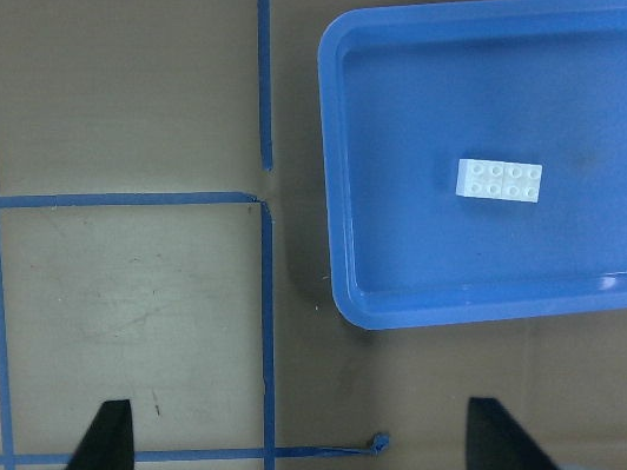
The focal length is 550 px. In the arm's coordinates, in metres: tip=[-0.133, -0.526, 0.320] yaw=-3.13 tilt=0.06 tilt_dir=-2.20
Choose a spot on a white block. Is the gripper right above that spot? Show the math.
White block: at (483, 179)
Going straight down, the gripper lands at: (264, 247)
Error right in the image ≈ 0.187 m
Error up in the image ≈ 0.057 m
Image right, in the arm's axes = (cos(yaw), sin(yaw)) = (cos(-3.13), sin(-3.13)) = (-1.000, -0.012)
Image up, in the arm's axes = (-sin(yaw), cos(yaw)) = (0.012, -1.000)
Move = error right × image right + error up × image up = 0.187 × (-1.000, -0.012) + 0.057 × (0.012, -1.000) = (-0.186, -0.059) m
Target = tip + move = (-0.133, -0.526) + (-0.186, -0.059) = (-0.319, -0.585) m
Length of the move = √((-0.186)² + (-0.059)²) = 0.195 m
Lined up (within 0.02 m)? 0.195 ≥ 0.02, so no
